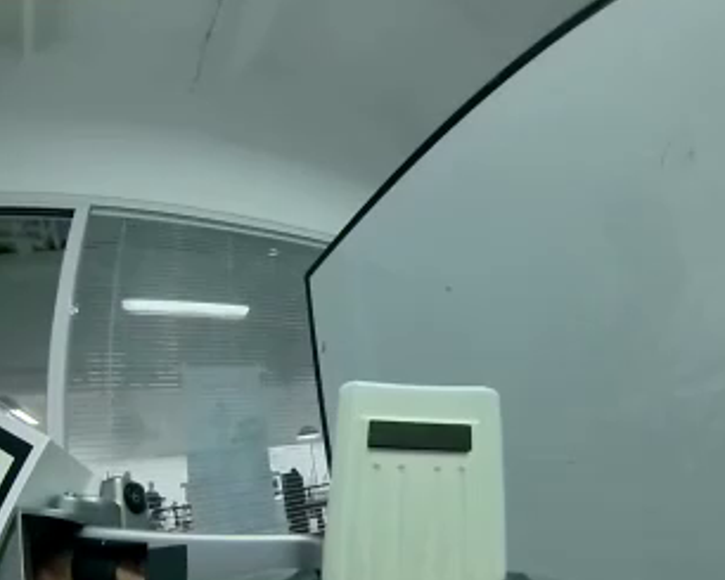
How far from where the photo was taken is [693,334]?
0.24 meters

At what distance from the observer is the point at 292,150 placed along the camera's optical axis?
2.13m

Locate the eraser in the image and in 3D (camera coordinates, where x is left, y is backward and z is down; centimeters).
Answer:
(411,559), at (-1.1, -7.5, 7.0)

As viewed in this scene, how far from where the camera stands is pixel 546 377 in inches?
13.75

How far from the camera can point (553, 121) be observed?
413 millimetres

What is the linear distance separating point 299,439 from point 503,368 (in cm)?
118.0

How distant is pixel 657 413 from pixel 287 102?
99.83 inches

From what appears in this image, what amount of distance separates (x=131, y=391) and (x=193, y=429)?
262 mm

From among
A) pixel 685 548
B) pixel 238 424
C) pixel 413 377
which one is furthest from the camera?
pixel 238 424

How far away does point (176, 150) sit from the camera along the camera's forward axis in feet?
5.77

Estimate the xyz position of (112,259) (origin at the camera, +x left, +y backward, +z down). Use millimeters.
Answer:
(996, -1373, -173)

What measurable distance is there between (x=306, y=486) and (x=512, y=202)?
1.29m

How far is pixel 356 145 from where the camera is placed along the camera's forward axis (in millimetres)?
2432

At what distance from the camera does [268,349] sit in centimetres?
150.9

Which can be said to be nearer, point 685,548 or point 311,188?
point 685,548

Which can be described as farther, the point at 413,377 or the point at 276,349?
the point at 276,349

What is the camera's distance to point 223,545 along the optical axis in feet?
0.37

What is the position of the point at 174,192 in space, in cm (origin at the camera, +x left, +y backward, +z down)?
(85.1, -164.1, -47.2)
